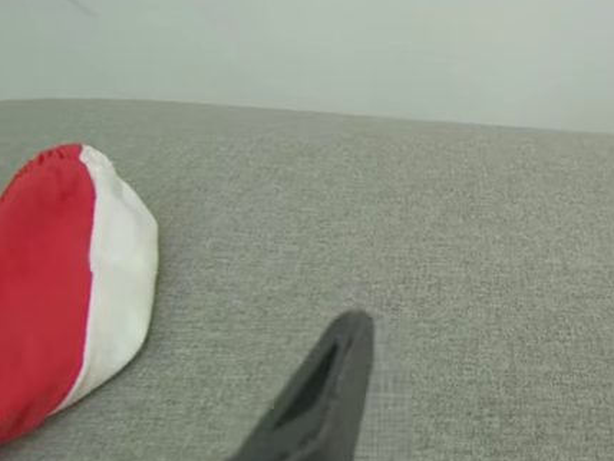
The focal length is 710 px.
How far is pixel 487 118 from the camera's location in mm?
560

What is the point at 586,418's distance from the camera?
7.57 inches

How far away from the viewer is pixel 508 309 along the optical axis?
9.23 inches

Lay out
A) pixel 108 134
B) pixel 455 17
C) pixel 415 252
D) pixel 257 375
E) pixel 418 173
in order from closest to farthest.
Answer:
pixel 257 375
pixel 415 252
pixel 418 173
pixel 108 134
pixel 455 17

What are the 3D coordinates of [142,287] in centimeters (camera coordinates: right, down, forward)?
(-5.1, 1.9, 24.2)

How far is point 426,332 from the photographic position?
22.7 centimetres

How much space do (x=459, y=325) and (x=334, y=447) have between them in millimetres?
152

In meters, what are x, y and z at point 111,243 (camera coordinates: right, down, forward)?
(-0.062, 0.005, 0.251)

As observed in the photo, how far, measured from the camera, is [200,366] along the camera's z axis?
8.83 inches

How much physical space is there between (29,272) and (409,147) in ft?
0.607

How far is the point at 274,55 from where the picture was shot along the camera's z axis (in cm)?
56.8

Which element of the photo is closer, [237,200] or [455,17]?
[237,200]

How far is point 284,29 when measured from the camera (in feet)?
1.833

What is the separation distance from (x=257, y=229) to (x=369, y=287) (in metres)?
0.059

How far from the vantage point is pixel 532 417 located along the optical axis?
0.194 metres

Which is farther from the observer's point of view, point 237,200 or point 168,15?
point 168,15

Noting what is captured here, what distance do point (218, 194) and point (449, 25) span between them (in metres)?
0.296

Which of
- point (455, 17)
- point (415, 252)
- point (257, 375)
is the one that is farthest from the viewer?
point (455, 17)

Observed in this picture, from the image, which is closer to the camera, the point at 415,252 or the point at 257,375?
the point at 257,375

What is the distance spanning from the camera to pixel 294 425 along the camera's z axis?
0.279 ft

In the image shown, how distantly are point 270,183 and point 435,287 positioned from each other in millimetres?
104

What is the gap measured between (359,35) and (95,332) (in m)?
0.386

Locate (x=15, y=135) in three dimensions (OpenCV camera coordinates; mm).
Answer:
(-154, -50, 431)
